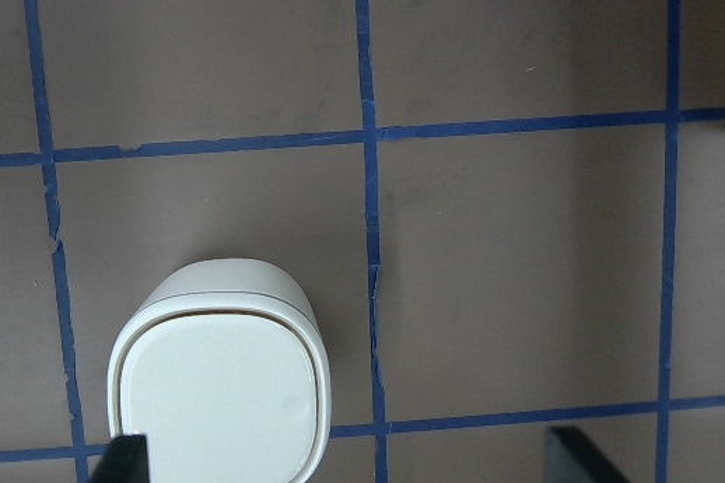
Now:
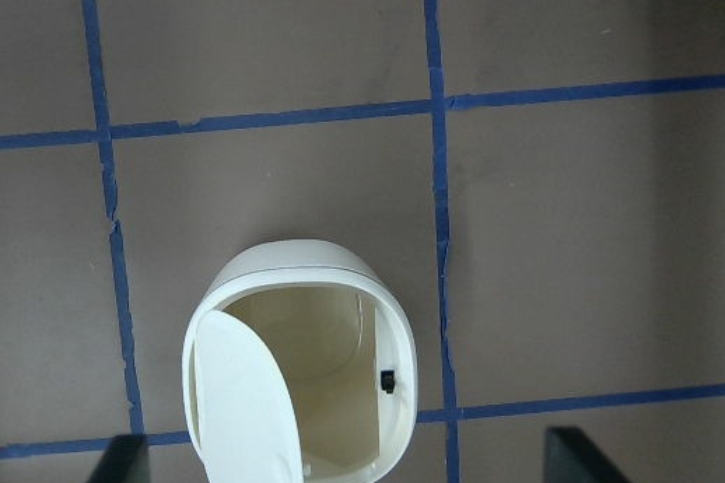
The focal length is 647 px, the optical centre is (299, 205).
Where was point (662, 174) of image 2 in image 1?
[582, 204]
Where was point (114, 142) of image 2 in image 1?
[57, 165]
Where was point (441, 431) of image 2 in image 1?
[370, 445]
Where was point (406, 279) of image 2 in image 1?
[338, 300]
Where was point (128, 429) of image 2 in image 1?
[69, 440]
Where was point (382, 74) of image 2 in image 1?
[317, 105]
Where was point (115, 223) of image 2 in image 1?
[58, 243]
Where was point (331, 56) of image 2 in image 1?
[267, 87]
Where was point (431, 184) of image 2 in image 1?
[363, 210]
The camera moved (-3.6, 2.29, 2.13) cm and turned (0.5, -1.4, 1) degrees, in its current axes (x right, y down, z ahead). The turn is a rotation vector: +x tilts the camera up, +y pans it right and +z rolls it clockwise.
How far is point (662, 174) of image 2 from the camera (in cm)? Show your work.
Match in image 1: (582, 204)
Lens distortion: small
With the camera's turn undone = (582, 204) rotated by (-0.5, 1.4, -1) degrees = (601, 205)
Parallax in x = 601 − 662 = -61 px
Pixels from centre = 601 − 299 = 302 px
Depth = (focal length × move right − pixels from centre × move ahead) ÷ parallax = (647 × (-3.6) − 302 × 2.13) ÷ (-61) = (-2329.2 − 643.26) ÷ (-61) = -2972.46 ÷ (-61) = 48.7 cm
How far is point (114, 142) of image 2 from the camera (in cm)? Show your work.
Match in image 1: (57, 165)
Lens distortion: small
With the camera's turn undone = (57, 165) rotated by (-0.5, 1.4, -1) degrees = (74, 175)
Parallax in x = 74 − 114 = -40 px
Pixels from centre = 74 − 299 = -225 px
Depth = (focal length × move right − pixels from centre × move ahead) ÷ parallax = (647 × (-3.6) − (-225) × 2.13) ÷ (-40) = (-2329.2 − (-479.25)) ÷ (-40) = -1849.95 ÷ (-40) = 46.2 cm
